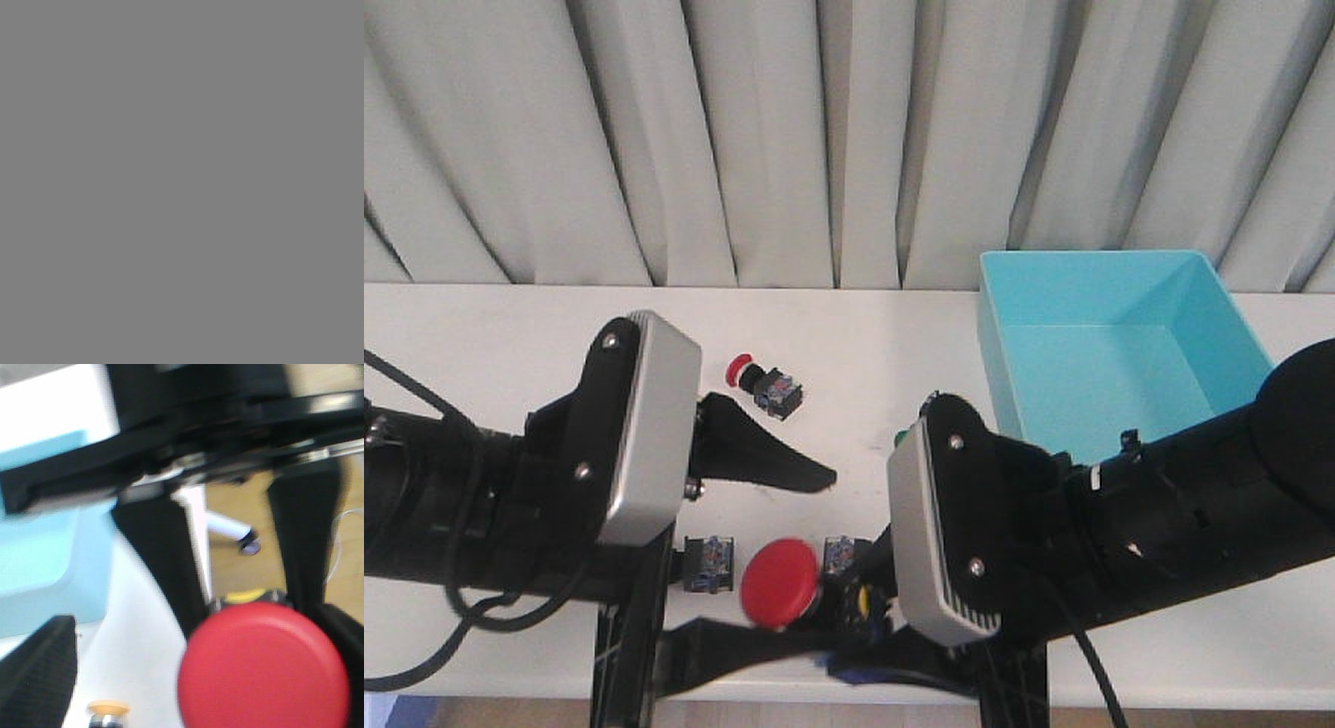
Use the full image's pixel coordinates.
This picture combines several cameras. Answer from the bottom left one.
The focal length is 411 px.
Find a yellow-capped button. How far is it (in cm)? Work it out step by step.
Position in the image: (108, 715)
Edges: (90, 715), (126, 715)
Apparent size = 126 − 90 = 36 px
Physical size ≈ 2.8 cm
Distance from the camera = focal length × physical size ÷ apparent size = 411 × 2.8 ÷ 36 = 32.0 cm
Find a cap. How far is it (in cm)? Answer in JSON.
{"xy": [263, 668], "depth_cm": 8.7}
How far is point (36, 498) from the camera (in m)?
0.15
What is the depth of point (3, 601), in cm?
36.6
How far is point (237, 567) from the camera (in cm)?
133.8
